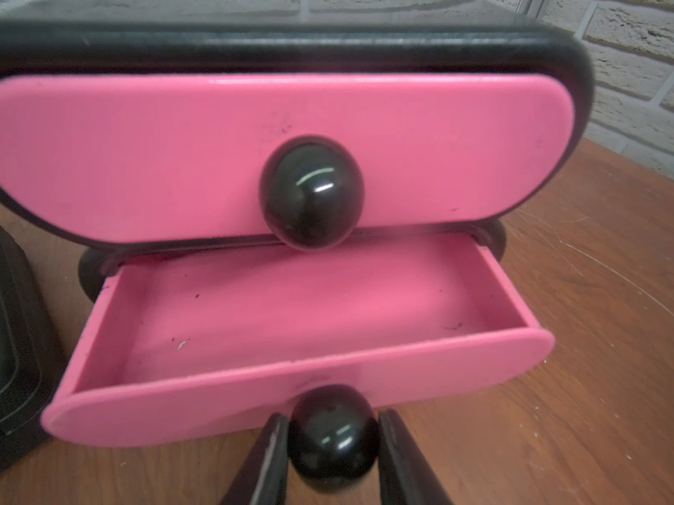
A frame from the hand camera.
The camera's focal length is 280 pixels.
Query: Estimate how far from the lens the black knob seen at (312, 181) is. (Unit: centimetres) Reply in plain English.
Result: The black knob seen at (312, 181) sits about 7.1 centimetres away.
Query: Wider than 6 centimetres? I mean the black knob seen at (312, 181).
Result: no
